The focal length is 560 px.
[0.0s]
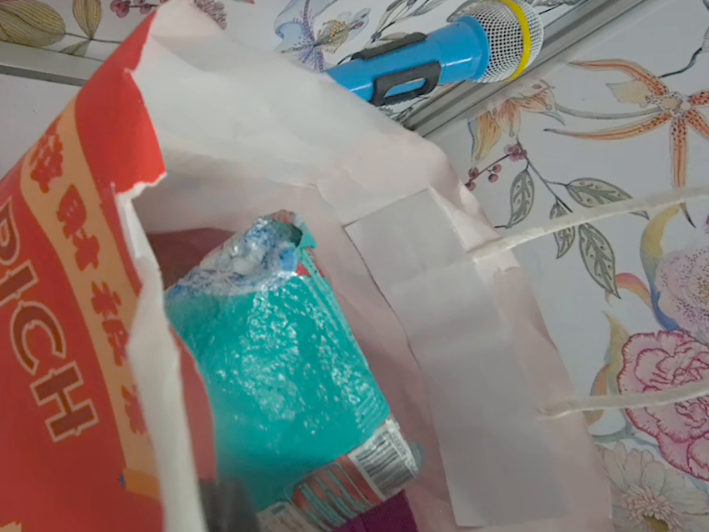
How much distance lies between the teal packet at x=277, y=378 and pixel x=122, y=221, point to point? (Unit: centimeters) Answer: Straight-line distance, the teal packet at x=277, y=378 to pixel x=122, y=221: 8.6cm.
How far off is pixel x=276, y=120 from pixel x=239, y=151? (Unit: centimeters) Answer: The Euclidean distance from pixel x=239, y=151 to pixel x=276, y=120 measures 1.7cm.
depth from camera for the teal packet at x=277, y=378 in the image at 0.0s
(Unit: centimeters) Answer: The range from the camera to the teal packet at x=277, y=378 in the image at 0.0s is 17.8cm.
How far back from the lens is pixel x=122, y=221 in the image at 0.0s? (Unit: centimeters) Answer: The camera sees pixel x=122, y=221 in the image at 0.0s at a depth of 10.5cm.
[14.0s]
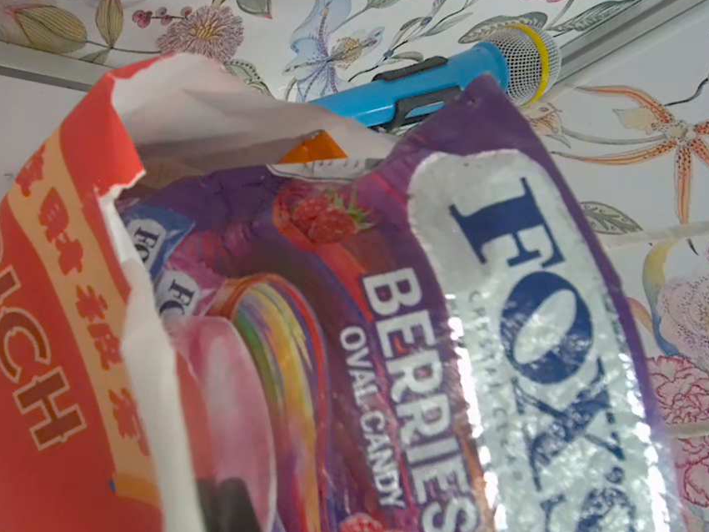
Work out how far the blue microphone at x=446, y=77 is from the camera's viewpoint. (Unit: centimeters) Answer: From where the picture was taken, the blue microphone at x=446, y=77 is about 36.8cm away.
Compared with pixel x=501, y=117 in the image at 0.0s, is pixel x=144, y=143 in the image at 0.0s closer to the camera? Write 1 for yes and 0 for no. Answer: 1
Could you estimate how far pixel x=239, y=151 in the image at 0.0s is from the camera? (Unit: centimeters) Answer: Pixel x=239, y=151 in the image at 0.0s has a depth from the camera of 19.3cm.
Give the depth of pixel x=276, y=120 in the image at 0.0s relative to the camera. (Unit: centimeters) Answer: The camera sees pixel x=276, y=120 in the image at 0.0s at a depth of 18.7cm.
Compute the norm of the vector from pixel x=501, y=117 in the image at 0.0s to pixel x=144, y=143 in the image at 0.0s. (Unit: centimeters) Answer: From pixel x=501, y=117 in the image at 0.0s to pixel x=144, y=143 in the image at 0.0s it is 79.3cm.
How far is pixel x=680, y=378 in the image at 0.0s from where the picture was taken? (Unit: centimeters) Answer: From where the picture was taken, pixel x=680, y=378 in the image at 0.0s is about 76.6cm away.
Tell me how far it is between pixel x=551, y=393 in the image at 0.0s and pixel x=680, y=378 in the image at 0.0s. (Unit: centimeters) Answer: From pixel x=551, y=393 in the image at 0.0s to pixel x=680, y=378 in the image at 0.0s it is 58.2cm.
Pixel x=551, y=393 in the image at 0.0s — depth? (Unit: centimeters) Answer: Pixel x=551, y=393 in the image at 0.0s lies at roughly 25.9cm from the camera.
